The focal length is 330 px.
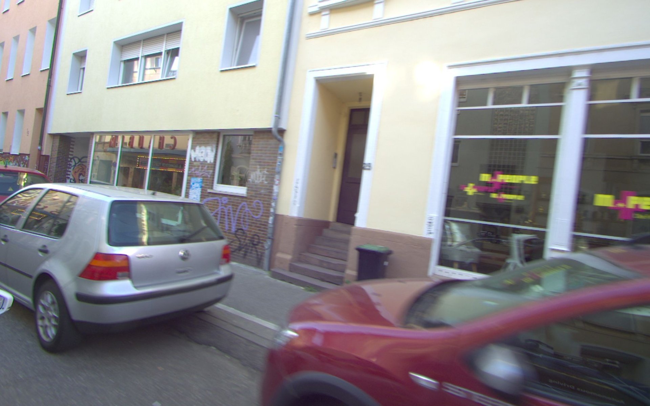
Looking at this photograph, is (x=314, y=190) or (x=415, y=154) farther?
(x=314, y=190)

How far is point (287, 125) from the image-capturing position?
681cm

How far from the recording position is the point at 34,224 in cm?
336

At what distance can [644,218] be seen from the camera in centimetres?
410

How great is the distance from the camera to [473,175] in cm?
944

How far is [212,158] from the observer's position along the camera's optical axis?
7.94 m

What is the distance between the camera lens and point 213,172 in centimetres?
789

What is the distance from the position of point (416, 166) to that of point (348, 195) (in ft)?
7.91

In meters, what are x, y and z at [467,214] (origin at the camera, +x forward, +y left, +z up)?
(6.57, -2.76, -0.04)

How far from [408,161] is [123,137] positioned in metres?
8.92

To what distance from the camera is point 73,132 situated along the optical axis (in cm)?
1136

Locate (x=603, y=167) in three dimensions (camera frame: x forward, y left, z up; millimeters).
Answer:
(7994, -6624, 1024)

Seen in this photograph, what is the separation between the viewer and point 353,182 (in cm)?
752

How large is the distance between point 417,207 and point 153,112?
25.0 feet

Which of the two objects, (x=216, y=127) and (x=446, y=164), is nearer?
(x=446, y=164)

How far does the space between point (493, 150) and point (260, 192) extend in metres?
6.49

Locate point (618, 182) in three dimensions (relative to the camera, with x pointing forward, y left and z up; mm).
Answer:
(10812, -9447, 925)

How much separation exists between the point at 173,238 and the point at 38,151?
14440mm

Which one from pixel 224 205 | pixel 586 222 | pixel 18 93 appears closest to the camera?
pixel 224 205

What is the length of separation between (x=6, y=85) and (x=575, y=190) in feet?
70.8

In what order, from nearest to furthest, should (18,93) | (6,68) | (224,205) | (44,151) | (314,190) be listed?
(314,190), (224,205), (44,151), (18,93), (6,68)

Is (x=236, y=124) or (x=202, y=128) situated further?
(x=202, y=128)

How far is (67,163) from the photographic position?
12569 mm
